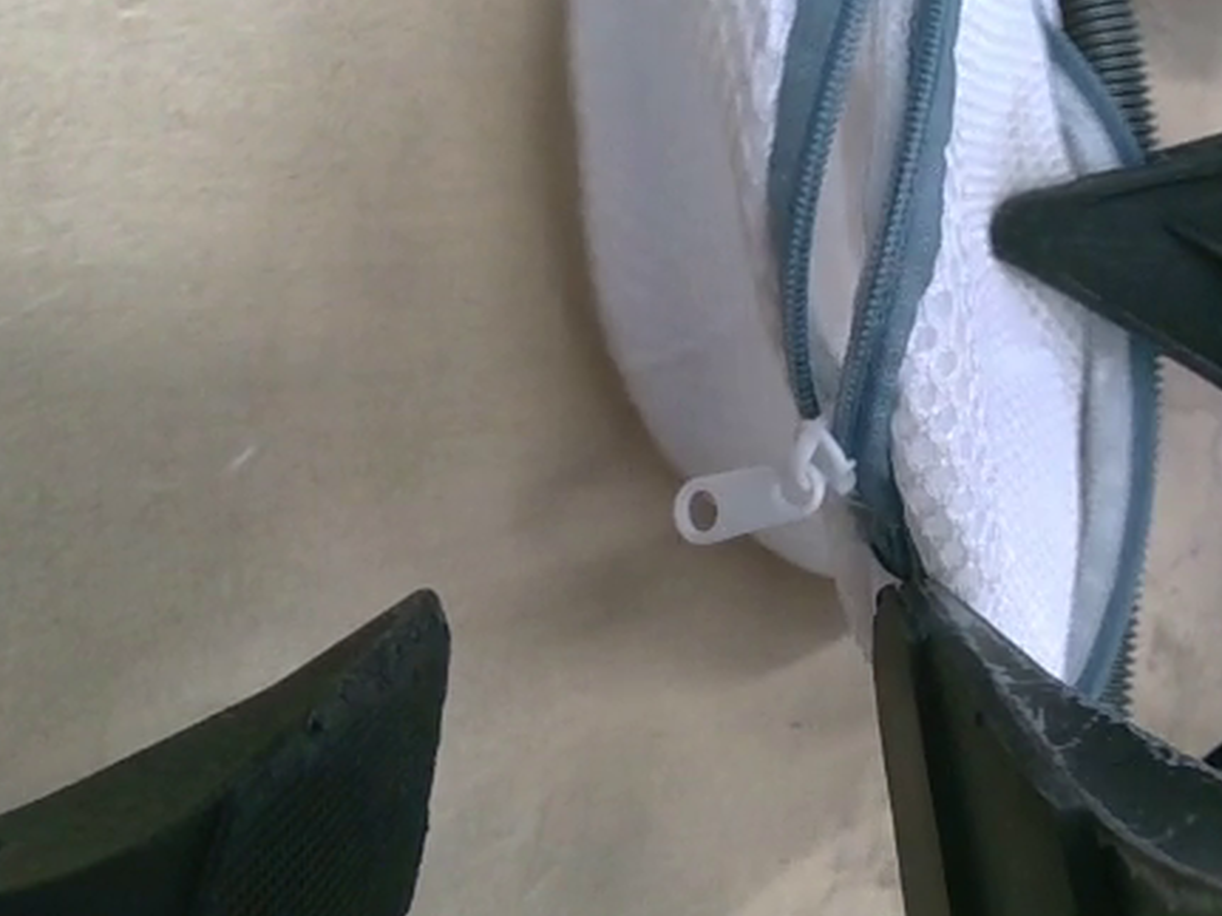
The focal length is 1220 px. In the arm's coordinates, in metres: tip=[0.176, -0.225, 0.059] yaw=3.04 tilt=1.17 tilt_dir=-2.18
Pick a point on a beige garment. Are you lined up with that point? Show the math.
Beige garment: pixel (69, 364)
Going straight down, the gripper lands at: (428, 593)
Offset right in the image ≈ -0.052 m
Offset up in the image ≈ 0.029 m
Image right, in the arm's axes = (cos(yaw), sin(yaw)) = (cos(3.04), sin(3.04)) = (-0.995, 0.101)
Image up, in the arm's axes = (-sin(yaw), cos(yaw)) = (-0.101, -0.995)
Move = offset right · image right + offset up · image up = -0.052 · (-0.995, 0.101) + 0.029 · (-0.101, -0.995) = (0.049, -0.034) m
New position = tip + move = (0.176, -0.225) + (0.049, -0.034) = (0.225, -0.259) m
Distance to move = √(0.049² + (-0.034)²) = 0.060 m
Lined up (within 0.02 m)? 0.060 ≥ 0.02, so no
